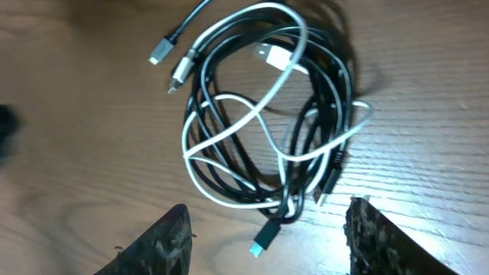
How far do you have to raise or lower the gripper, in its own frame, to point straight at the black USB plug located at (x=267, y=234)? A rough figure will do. 4 inches down
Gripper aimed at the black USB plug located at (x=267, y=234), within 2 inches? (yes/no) No
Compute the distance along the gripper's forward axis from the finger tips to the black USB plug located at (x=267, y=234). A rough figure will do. 4 inches
